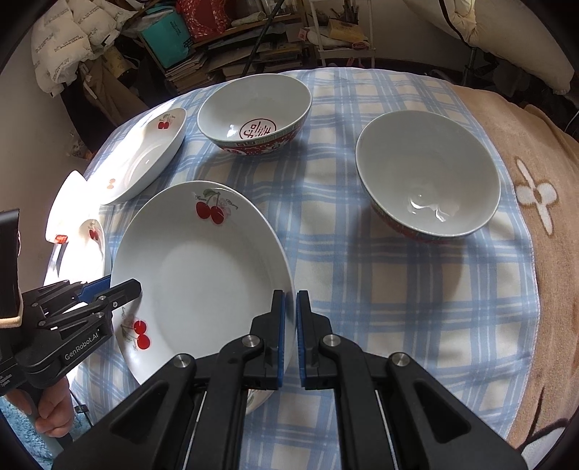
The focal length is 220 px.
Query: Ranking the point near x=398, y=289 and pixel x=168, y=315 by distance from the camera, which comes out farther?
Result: Pixel x=168, y=315.
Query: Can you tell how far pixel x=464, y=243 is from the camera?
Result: 13.9 centimeters.
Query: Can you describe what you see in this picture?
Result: A black gripper holds a white plate decorated with red cherries above a cloth-covered table with bowls and other dishes, while another robot arm and part of a person's hand show at the left.
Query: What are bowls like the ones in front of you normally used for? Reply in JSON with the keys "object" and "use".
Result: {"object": "bowl", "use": "holding or serving food"}
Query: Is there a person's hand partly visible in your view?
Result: Yes, part of a hand is visible at the lower left.
